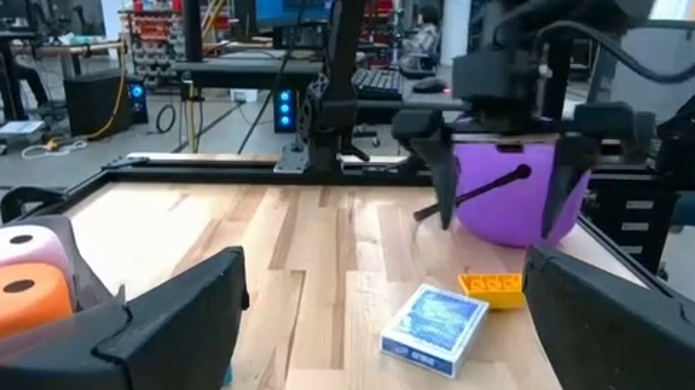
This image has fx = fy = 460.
The surface at (433, 256) lies at roughly 546 millimetres from the camera.
Relative to the camera, the surface at (255, 320) sits at a depth of 427 millimetres.
From the viewpoint of this photo, the surface at (288, 69) is 1247 millimetres away.
Of the surface at (382, 258) and the surface at (278, 328), the one nearer the lens is the surface at (278, 328).
In the real scene, the surface at (288, 69) and the surface at (433, 256) are separated by 856 millimetres, point to point.
The surface at (221, 164) sits 828 millimetres from the camera.
The straight-line distance between the surface at (255, 320) and the surface at (221, 164) is 459 millimetres.
The photo places the surface at (682, 155) at a depth of 757 millimetres.
